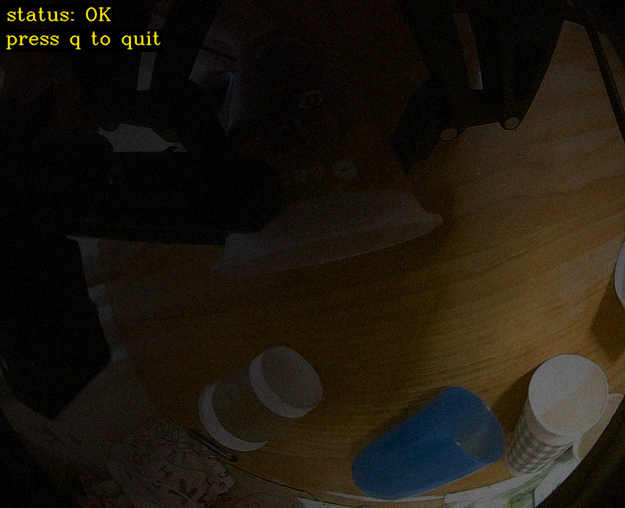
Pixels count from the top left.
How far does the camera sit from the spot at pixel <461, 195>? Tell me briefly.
Somewhere near 0.115 meters.
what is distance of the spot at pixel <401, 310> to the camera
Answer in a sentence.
Its depth is about 0.137 meters.
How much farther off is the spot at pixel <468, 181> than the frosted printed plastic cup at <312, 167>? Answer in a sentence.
It's 0.048 meters deeper.
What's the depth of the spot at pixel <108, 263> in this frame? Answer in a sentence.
It's about 0.329 meters away.
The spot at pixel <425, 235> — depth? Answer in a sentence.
That's 0.127 meters.
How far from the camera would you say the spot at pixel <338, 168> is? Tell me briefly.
Close to 0.065 meters.
